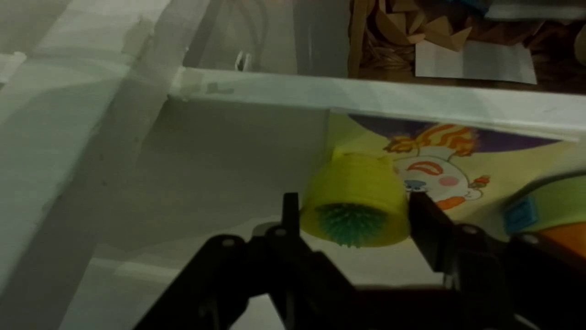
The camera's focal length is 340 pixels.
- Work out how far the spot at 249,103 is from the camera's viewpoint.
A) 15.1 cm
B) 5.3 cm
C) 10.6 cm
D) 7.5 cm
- A
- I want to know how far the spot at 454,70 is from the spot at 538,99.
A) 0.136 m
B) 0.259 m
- B
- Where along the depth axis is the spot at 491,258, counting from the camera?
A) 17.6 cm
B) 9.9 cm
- B
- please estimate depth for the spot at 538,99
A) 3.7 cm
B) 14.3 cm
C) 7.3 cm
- B
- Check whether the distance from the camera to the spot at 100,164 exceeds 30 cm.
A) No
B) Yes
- A
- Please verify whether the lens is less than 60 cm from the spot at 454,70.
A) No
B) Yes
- B
